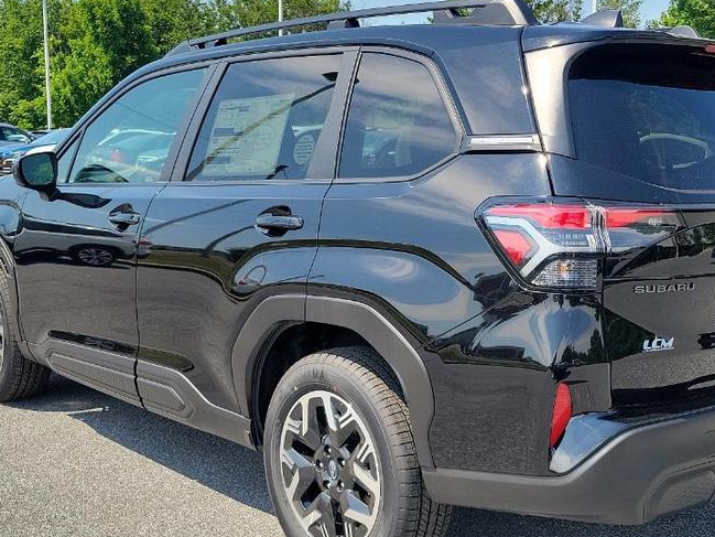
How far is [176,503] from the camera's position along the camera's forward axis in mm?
3935

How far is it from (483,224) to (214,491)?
2.04m

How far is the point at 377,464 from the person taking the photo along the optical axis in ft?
9.65

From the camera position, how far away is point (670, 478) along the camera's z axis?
2.52 metres

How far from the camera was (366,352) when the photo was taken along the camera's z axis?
308 cm

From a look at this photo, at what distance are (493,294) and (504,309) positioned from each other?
54 mm

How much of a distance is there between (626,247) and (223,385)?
1686 millimetres

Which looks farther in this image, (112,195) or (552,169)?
(112,195)

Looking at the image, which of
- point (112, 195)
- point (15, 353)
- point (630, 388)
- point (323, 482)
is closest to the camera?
point (630, 388)

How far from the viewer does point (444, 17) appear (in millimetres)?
3257

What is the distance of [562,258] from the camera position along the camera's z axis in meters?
2.50

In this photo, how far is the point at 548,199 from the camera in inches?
101

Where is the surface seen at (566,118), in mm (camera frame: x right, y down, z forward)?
(605, -434, 2676)

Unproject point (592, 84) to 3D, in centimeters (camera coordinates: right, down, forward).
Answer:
(70, -55, 275)

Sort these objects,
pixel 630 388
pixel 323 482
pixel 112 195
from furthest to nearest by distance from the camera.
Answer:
pixel 112 195 → pixel 323 482 → pixel 630 388

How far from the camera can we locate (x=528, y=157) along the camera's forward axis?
8.75ft

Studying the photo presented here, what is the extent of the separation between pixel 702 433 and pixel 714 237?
571 millimetres

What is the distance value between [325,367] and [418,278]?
512mm

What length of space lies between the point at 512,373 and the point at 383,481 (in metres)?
0.62

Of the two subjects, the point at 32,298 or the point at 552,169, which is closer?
the point at 552,169

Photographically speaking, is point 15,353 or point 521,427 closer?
point 521,427

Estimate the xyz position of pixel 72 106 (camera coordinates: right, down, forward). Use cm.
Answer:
(-1587, -902, 5340)

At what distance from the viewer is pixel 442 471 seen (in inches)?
109
